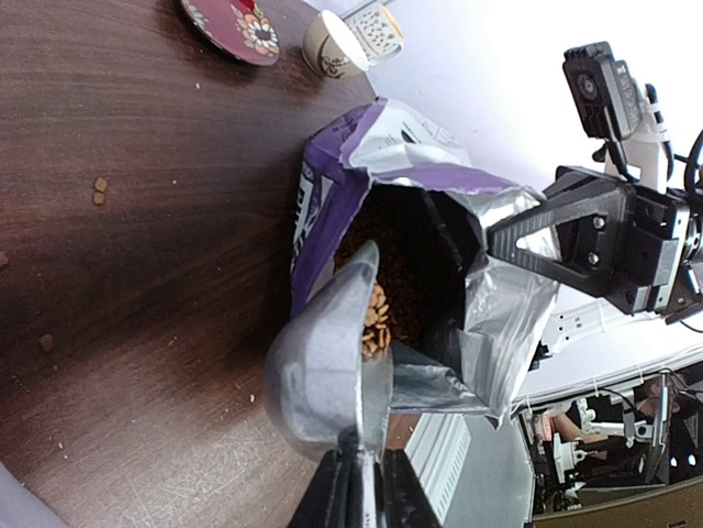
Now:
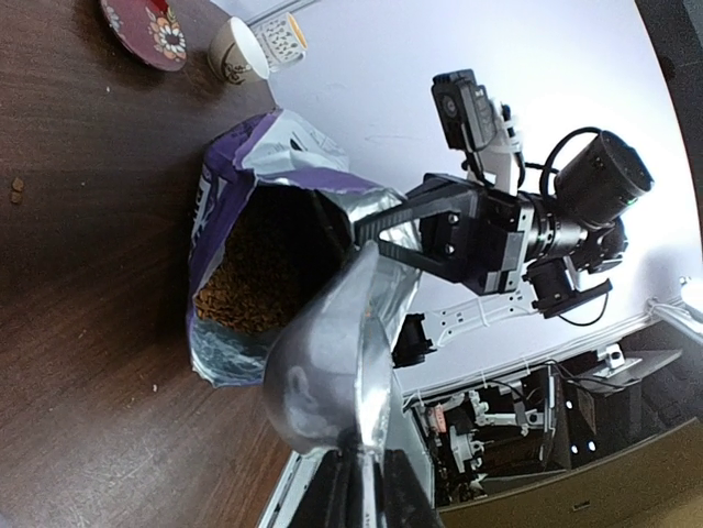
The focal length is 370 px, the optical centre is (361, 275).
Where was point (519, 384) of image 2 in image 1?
[631, 393]
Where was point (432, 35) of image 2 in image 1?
[531, 19]
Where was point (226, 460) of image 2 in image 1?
hidden
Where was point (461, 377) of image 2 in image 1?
[573, 384]
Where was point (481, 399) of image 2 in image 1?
[589, 407]
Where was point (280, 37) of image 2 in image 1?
[376, 29]
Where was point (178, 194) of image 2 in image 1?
[280, 191]
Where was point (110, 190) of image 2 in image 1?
[205, 188]
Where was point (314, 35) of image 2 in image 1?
[410, 26]
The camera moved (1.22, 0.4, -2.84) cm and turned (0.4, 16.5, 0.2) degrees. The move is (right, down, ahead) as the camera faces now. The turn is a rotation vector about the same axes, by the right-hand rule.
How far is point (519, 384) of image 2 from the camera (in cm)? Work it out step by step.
In image 1: (631, 393)
Lens distortion: too large to triangulate
Estimated depth ≈ 85.7 cm
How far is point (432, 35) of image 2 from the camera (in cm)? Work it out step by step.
In image 1: (531, 19)
Lens distortion: too large to triangulate
Estimated depth ≈ 71.7 cm
